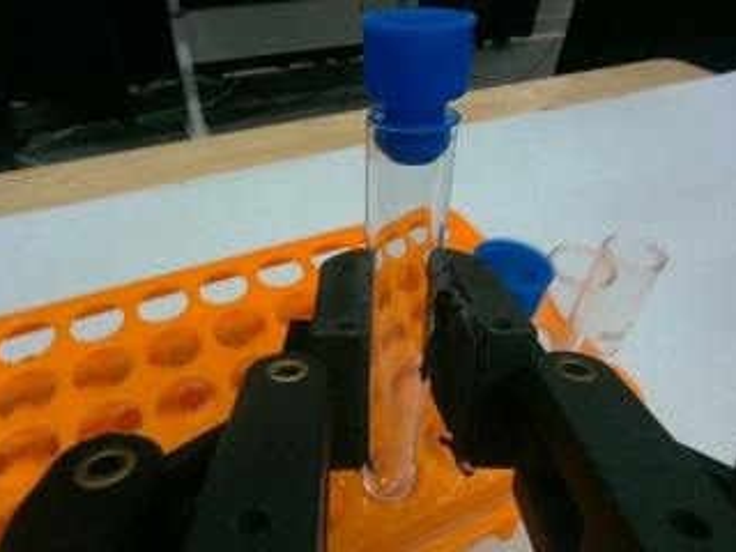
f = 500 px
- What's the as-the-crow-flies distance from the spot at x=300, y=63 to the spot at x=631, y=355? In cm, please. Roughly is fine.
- Around 212 centimeters.
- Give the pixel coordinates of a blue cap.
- x=419, y=70
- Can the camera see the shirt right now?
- No.
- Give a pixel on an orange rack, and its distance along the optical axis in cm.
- x=97, y=369, 16 centimeters
